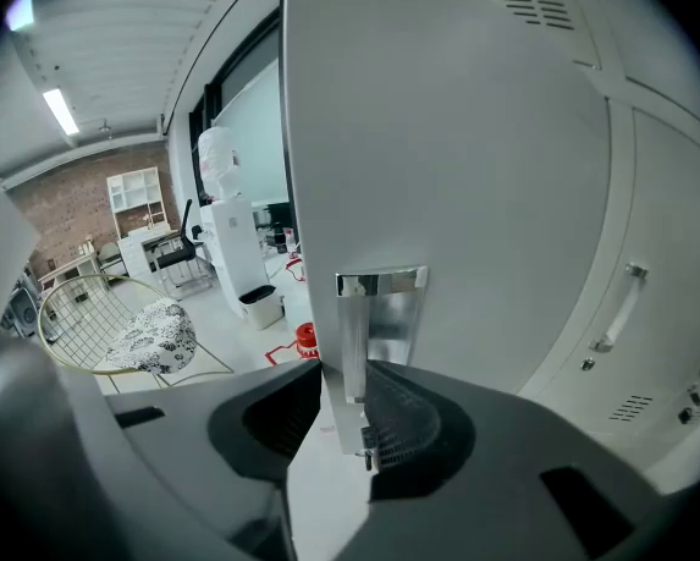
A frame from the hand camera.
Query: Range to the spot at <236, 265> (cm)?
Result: Approximately 111.5 centimetres.
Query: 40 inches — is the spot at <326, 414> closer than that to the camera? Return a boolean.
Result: True
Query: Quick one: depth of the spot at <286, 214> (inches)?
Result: The depth is 65.1 inches.
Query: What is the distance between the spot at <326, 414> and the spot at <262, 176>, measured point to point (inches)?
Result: That's roughly 71.8 inches.
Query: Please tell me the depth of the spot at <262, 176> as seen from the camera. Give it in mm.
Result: The spot at <262, 176> sits about 1452 millimetres away.
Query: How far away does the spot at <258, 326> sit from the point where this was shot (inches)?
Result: Roughly 45.7 inches from the viewpoint.
